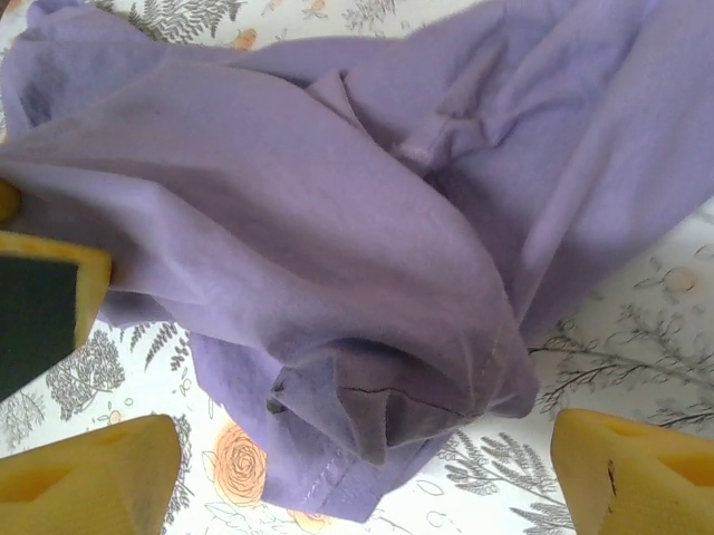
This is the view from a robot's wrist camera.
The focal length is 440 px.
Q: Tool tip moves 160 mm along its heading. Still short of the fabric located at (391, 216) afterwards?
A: no
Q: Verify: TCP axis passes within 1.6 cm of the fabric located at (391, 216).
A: no
